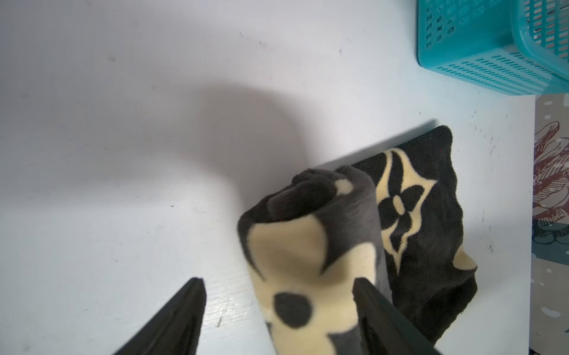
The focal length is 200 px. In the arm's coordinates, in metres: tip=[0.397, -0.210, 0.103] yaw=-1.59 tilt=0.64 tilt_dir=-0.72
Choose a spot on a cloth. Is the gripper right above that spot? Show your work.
Cloth: pixel (431, 269)
Where the gripper would land: (238, 236)
Gap right in the image ~ 0.248 m
Gap up in the image ~ -0.065 m
Image right, in the arm's axes = (cos(yaw), sin(yaw)) = (cos(-1.59), sin(-1.59)) = (-0.019, -1.000)
Image up, in the arm's axes = (-sin(yaw), cos(yaw)) = (1.000, -0.019)
Move = gap right * image right + gap up * image up = 0.248 * (-0.019, -1.000) + (-0.065) * (1.000, -0.019) = (-0.070, -0.247) m
Target = tip + move = (0.397, -0.210) + (-0.070, -0.247) = (0.327, -0.457) m
Distance to move = sqrt((-0.070)**2 + (-0.247)**2) = 0.257 m
Lined up (within 0.02 m)? 0.257 >= 0.02, so no
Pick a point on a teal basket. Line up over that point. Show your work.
Teal basket: pixel (495, 43)
Where the gripper would land: (238, 236)
Gap right in the image ~ 0.234 m
Gap up in the image ~ 0.173 m
Image right, in the arm's axes = (cos(yaw), sin(yaw)) = (cos(-1.59), sin(-1.59)) = (-0.019, -1.000)
Image up, in the arm's axes = (-sin(yaw), cos(yaw)) = (1.000, -0.019)
Move = gap right * image right + gap up * image up = 0.234 * (-0.019, -1.000) + 0.173 * (1.000, -0.019) = (0.169, -0.237) m
Target = tip + move = (0.397, -0.210) + (0.169, -0.237) = (0.566, -0.447) m
Distance to move = sqrt(0.169**2 + (-0.237)**2) = 0.291 m
Lined up before the move (within 0.02 m)? 0.291 >= 0.02, so no
